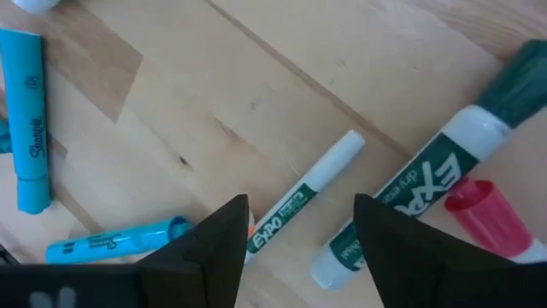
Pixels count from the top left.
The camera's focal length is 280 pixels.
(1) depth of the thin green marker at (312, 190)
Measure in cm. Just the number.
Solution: 12.1
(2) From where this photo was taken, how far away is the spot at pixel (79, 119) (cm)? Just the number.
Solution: 17.3
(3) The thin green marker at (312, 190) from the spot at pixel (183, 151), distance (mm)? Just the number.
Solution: 75
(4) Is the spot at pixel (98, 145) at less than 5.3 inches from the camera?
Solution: No
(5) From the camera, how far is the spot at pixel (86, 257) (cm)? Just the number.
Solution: 17.7
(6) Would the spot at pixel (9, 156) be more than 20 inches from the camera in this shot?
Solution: No
